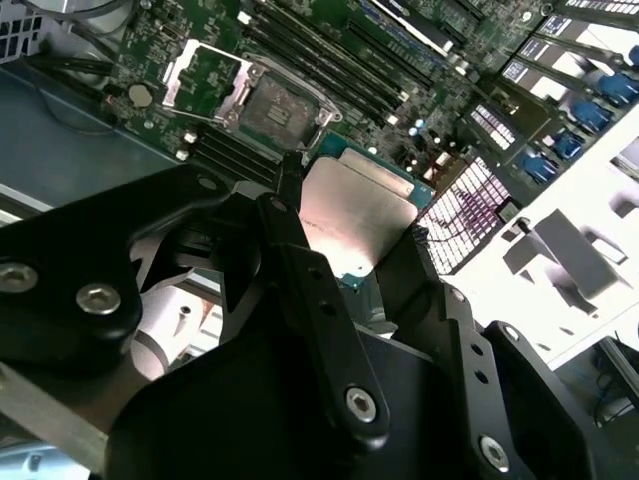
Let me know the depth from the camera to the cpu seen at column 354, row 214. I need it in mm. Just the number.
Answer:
144
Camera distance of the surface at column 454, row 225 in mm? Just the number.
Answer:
318
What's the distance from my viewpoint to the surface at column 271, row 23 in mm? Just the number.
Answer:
321
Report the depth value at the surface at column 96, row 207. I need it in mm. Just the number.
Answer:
80
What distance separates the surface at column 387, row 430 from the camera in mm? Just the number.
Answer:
61
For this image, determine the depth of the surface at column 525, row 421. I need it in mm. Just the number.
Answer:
91
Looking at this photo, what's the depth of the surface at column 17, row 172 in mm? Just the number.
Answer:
260
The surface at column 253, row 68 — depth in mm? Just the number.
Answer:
338
